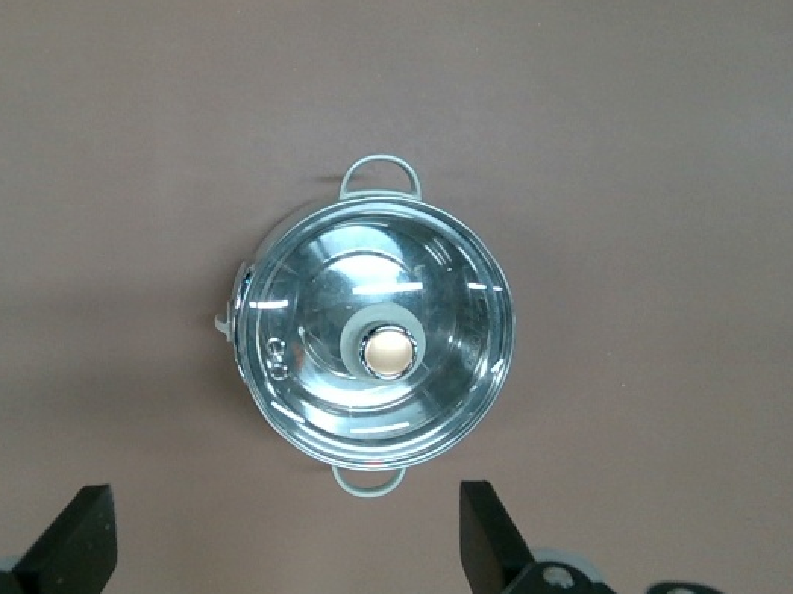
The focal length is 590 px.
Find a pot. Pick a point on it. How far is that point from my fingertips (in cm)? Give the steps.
Where the fingertips would meet: pixel (288, 493), depth: about 16.4 cm
Pot: pixel (369, 323), depth: about 46.6 cm
Ahead = object depth - fingertip depth = 46.6 - 16.4 = 30.2 cm
Right of the fingertips: about 4.4 cm
Down from the fingertips: about -2.5 cm
Total distance = sqrt(ahead^2 + right^2 + down^2) = sqrt(30.2^2 + 4.4^2 + (-2.5)^2) = 30.6 cm
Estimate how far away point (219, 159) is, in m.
0.60
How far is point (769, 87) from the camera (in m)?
0.64
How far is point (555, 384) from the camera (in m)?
0.66
